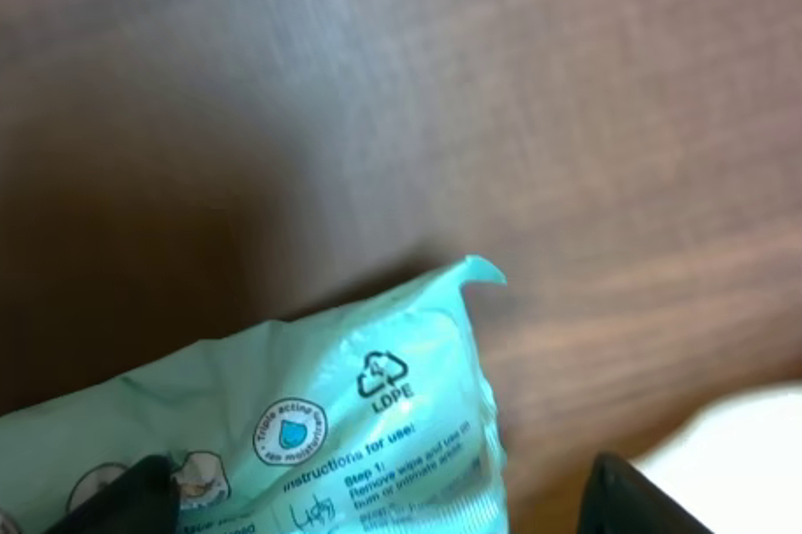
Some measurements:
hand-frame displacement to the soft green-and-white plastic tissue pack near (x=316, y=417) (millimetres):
3 left, 12 up and 4 forward
